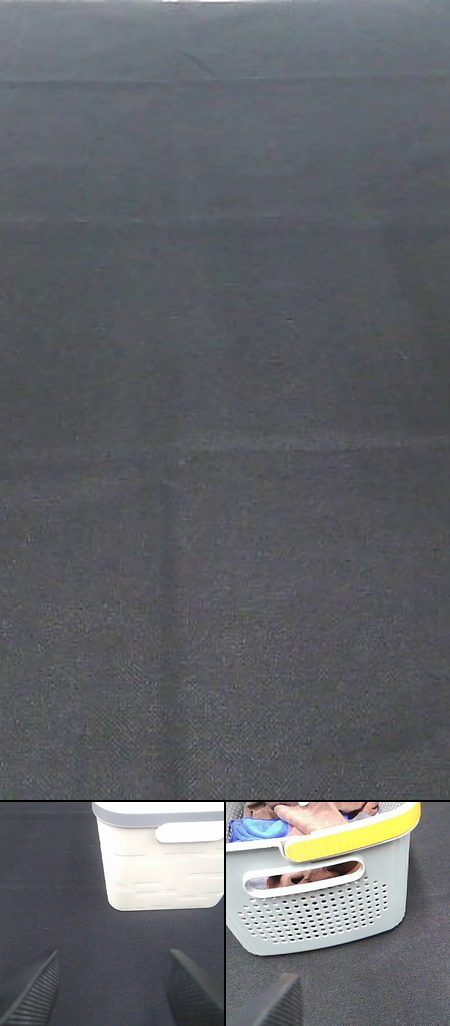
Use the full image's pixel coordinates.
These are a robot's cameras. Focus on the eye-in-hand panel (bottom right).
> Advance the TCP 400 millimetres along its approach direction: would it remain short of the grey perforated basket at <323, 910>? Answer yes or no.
No.
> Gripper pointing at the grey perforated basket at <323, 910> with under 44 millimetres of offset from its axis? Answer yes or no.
No.
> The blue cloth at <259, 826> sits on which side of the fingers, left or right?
Left.
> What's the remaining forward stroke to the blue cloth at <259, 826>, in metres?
0.402 metres.
